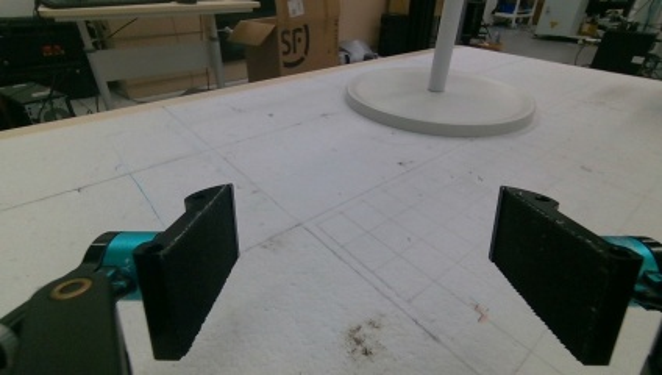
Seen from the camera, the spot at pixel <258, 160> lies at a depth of 260 millimeters.
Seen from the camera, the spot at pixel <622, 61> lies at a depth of 1555 millimeters.
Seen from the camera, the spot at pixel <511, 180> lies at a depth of 247 millimeters.
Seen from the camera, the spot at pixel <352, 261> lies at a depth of 168 millimeters.
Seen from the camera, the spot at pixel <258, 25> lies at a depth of 1507 millimeters.
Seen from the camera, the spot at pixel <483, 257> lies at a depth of 174 millimeters.
